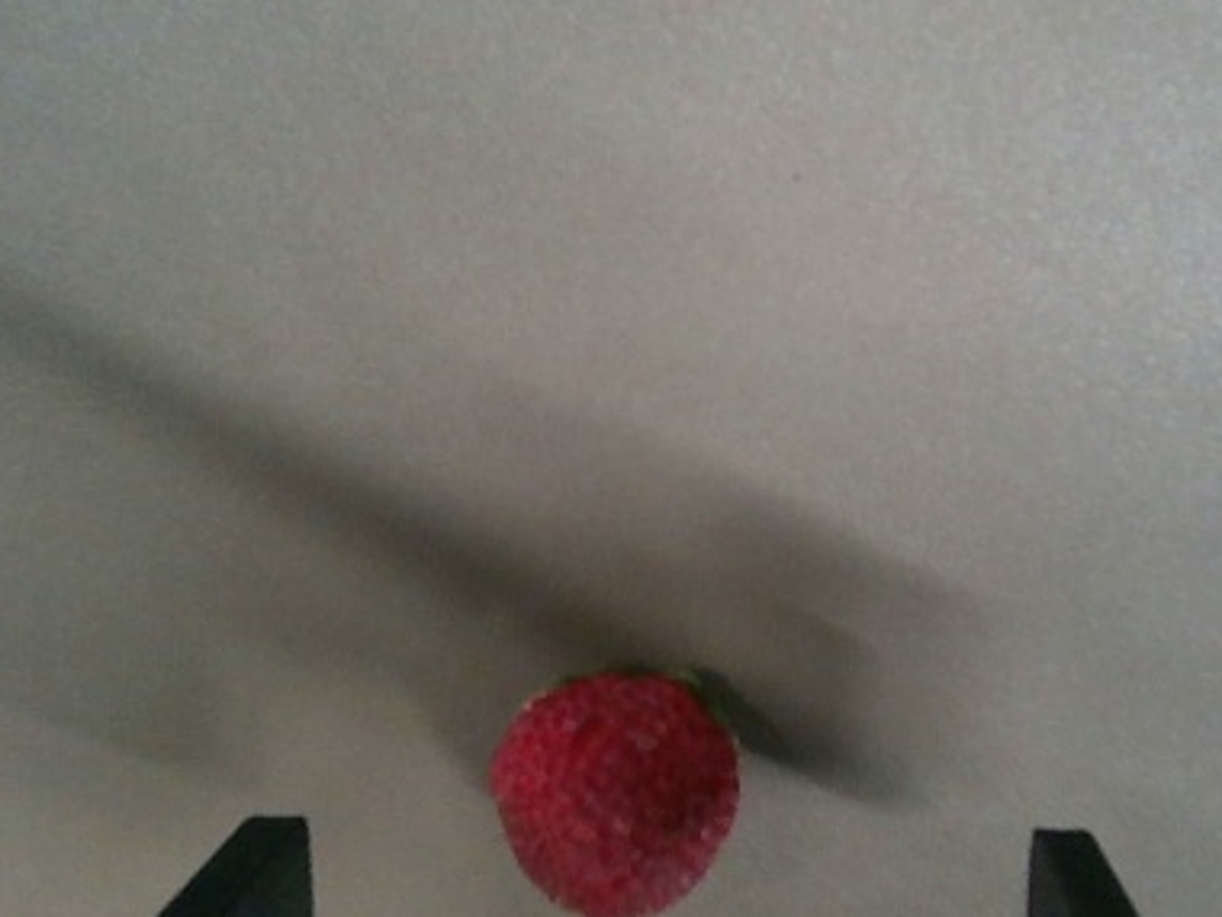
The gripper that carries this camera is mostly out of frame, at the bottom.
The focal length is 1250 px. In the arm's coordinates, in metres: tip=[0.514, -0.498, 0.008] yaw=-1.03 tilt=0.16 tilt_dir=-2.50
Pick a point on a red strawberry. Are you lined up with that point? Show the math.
Red strawberry: at (615, 770)
Where the gripper would land: (671, 900)
Gap right in the image ~ -0.006 m
Gap up in the image ~ 0.023 m
Image right, in the arm's axes = (cos(yaw), sin(yaw)) = (cos(-1.03), sin(-1.03)) = (0.515, -0.857)
Image up, in the arm's axes = (-sin(yaw), cos(yaw)) = (0.857, 0.515)
Move = gap right * image right + gap up * image up = -0.006 * (0.515, -0.857) + 0.023 * (0.857, 0.515) = (0.017, 0.017) m
Target = tip + move = (0.514, -0.498) + (0.017, 0.017) = (0.531, -0.481) m
Distance to move = sqrt(0.017**2 + 0.017**2) = 0.024 m
Lined up (within 0.02 m)? 0.024 >= 0.02, so no
